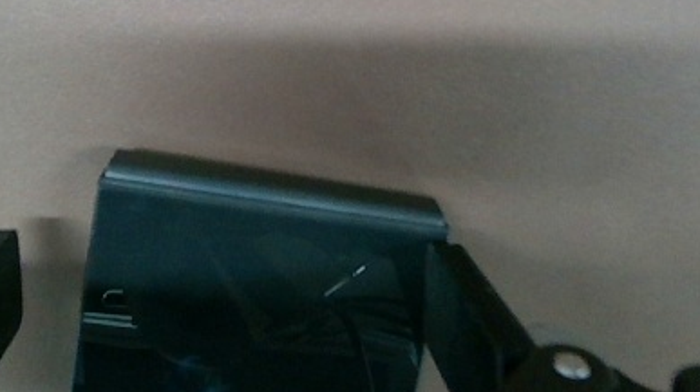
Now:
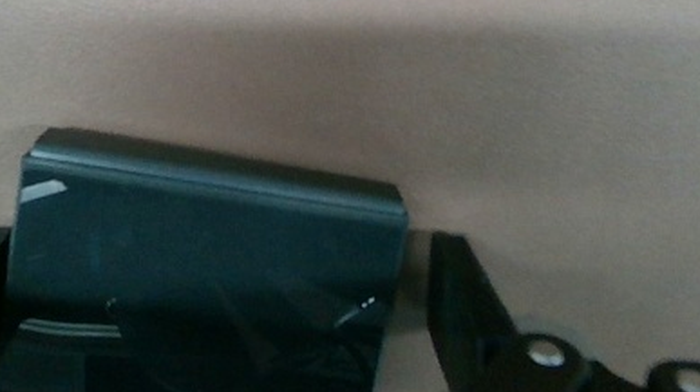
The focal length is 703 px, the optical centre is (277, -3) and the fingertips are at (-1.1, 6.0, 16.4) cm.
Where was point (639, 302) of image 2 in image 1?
[650, 300]
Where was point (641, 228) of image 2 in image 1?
[650, 229]
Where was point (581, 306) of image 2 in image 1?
[597, 304]
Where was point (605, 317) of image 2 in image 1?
[618, 314]
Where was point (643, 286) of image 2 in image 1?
[653, 285]
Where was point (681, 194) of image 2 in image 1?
[686, 196]
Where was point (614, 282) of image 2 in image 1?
[626, 281]
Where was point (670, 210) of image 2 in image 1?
[676, 212]
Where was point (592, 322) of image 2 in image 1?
[607, 320]
